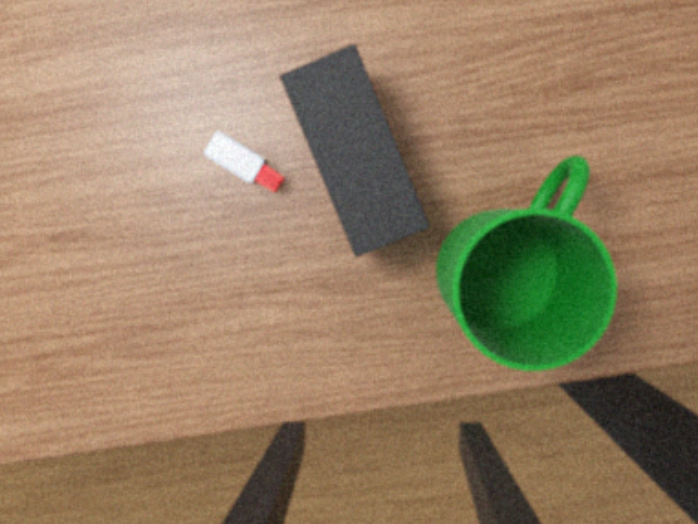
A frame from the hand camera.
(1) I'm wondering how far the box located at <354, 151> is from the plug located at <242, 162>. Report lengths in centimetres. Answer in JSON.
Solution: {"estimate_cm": 8.3}
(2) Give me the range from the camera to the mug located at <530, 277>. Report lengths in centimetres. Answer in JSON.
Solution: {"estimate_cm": 32.7}
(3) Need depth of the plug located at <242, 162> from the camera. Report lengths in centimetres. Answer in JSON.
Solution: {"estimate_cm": 32.3}
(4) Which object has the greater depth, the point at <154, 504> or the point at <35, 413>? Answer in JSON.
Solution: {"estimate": "point at <154, 504>"}
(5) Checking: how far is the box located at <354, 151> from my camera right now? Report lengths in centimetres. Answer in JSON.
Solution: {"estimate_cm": 27.7}
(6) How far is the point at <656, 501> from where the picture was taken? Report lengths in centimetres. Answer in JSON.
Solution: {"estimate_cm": 112.8}
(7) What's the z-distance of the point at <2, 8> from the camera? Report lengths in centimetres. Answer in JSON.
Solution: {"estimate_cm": 33.9}
